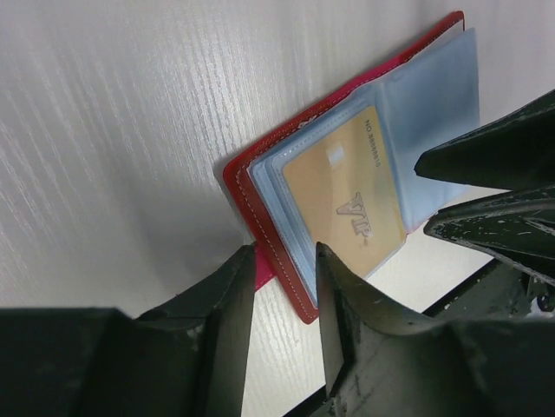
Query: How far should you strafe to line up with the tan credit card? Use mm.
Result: 26 to the right
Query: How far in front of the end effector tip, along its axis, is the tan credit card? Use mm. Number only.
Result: 30
